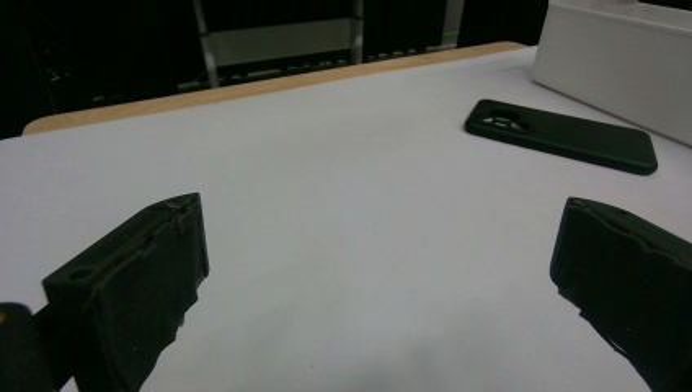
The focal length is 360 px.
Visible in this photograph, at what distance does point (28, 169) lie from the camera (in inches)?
11.52

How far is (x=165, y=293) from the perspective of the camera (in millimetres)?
72

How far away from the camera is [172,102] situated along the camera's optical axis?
17.48 inches

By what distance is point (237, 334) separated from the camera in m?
0.18

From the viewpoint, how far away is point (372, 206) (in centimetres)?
26.2

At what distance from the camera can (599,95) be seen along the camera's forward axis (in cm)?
39.4

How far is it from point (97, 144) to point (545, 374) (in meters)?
0.39

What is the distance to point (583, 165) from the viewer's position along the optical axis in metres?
0.31

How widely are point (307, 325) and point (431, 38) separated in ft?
9.08

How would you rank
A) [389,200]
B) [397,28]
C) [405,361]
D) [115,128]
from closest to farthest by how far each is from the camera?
[405,361] → [389,200] → [115,128] → [397,28]

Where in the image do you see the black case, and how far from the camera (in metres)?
(563, 136), 0.330 metres

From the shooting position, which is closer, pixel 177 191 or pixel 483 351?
pixel 483 351

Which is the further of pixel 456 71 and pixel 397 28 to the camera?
pixel 397 28

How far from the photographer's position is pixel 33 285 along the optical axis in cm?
20.1

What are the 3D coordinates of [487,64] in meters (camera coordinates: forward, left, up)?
(0.524, -0.209, 0.196)

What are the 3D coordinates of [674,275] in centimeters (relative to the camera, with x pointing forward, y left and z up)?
(6.2, -5.8, -1.4)

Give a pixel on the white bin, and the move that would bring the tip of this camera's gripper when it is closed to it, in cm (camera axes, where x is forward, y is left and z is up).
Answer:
(621, 49), offset (24.9, -27.3, 15.9)

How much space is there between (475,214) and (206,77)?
1.87m

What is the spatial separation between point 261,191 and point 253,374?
0.462ft
